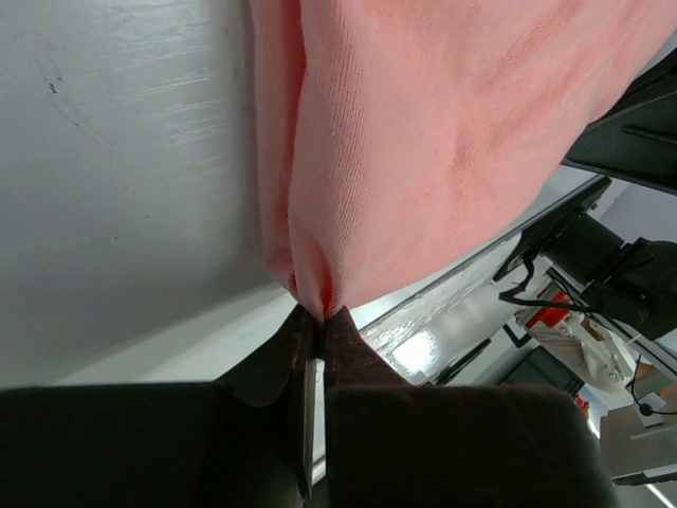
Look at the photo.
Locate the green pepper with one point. I can't see the green pepper here.
Check: point 111,134 nearer than 140 millimetres to camera? Yes
Need the closer of point 110,57 and point 634,470 to the camera. Point 110,57
Point to a pink cloth, then give the depth in mm. 423,138, 121 millimetres
